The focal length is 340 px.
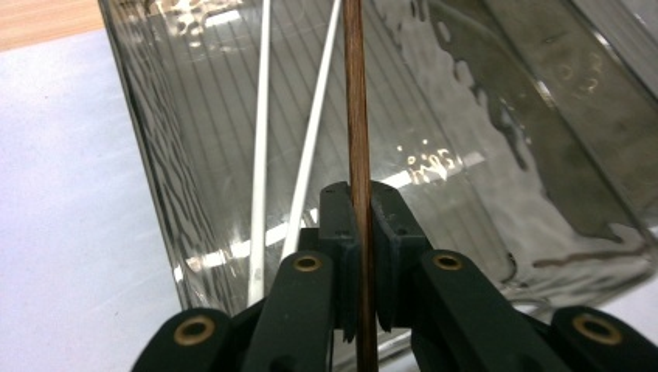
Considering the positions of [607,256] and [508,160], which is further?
[508,160]

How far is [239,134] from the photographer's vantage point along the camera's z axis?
0.20 m

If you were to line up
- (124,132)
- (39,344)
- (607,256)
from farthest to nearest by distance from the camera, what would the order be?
(124,132) → (39,344) → (607,256)

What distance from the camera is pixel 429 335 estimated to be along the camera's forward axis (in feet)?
0.22

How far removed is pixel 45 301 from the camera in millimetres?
162

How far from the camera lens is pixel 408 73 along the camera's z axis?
21.9 centimetres

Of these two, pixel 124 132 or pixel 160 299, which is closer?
pixel 160 299

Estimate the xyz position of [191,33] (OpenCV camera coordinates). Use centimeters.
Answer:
(-8.8, -9.9, 21.6)

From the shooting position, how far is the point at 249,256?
0.572ft

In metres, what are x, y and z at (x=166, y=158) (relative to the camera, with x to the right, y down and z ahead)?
(-0.065, -0.011, 0.136)

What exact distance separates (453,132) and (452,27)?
58mm

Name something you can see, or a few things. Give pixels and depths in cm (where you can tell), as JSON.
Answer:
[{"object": "bin", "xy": [497, 155], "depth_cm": 17.2}, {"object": "brown chopstick", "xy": [359, 117]}]

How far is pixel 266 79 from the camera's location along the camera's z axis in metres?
0.21

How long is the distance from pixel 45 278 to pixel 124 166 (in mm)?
66

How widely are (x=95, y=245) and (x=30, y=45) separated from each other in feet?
0.51

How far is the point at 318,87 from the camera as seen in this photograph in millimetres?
209

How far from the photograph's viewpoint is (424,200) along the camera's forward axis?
194mm

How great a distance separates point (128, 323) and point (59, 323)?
0.103 feet
